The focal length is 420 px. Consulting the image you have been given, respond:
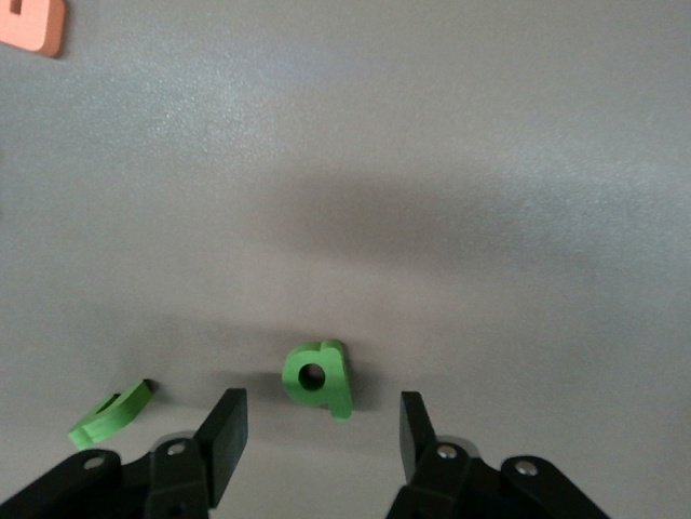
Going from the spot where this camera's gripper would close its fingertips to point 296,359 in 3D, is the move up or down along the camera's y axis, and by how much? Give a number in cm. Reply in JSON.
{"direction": "up", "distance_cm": 2.6}

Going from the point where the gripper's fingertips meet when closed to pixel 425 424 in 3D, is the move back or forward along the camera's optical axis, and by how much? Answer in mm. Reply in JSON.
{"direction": "back", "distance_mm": 33}

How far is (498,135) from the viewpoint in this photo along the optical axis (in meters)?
0.15

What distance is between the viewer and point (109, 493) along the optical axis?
102 mm

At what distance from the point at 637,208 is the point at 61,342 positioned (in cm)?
22.9

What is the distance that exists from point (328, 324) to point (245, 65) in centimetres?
9.8

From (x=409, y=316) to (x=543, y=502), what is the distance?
0.267 ft

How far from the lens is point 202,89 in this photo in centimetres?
14.3

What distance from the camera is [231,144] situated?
0.485 feet

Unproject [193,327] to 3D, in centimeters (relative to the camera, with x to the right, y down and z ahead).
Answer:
(-6.1, 2.5, 16.4)

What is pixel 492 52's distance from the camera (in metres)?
0.14

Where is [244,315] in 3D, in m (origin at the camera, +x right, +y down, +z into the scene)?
(-0.041, 0.020, 0.163)

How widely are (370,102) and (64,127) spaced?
0.11 metres

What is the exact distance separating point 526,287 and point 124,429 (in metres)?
0.17

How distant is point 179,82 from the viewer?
0.14 m

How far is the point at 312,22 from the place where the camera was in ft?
0.46

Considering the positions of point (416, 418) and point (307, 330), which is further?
point (307, 330)

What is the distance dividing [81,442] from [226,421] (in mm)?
61

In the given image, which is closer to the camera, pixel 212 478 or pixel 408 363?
pixel 212 478

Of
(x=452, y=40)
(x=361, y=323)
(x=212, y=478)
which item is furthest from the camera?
(x=361, y=323)

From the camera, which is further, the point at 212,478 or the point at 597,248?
the point at 597,248

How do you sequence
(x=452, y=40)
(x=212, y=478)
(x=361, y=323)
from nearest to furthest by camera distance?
(x=212, y=478) → (x=452, y=40) → (x=361, y=323)

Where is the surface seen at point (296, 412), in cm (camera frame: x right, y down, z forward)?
(-2.2, 6.2, 17.4)

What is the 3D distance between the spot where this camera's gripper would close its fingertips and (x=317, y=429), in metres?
0.01

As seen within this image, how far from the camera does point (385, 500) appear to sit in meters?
0.18

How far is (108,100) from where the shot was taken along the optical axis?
14.4 centimetres

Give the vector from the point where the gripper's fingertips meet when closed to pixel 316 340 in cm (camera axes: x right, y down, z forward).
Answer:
(-0.2, -3.2, 0.2)
